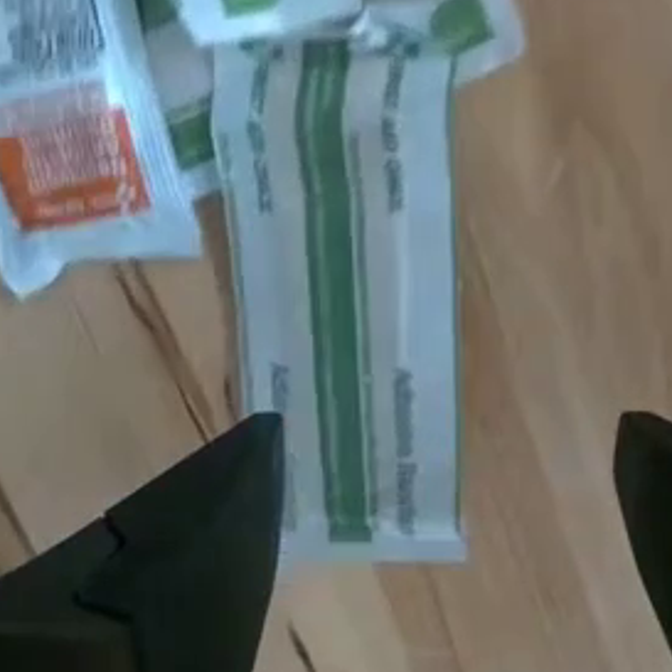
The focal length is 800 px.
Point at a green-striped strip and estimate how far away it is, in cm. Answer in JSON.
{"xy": [326, 57], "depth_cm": 11.5}
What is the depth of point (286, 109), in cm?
11.7
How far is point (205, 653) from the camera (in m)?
0.07
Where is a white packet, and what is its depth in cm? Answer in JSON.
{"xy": [331, 116], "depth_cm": 11.7}
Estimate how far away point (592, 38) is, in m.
0.12
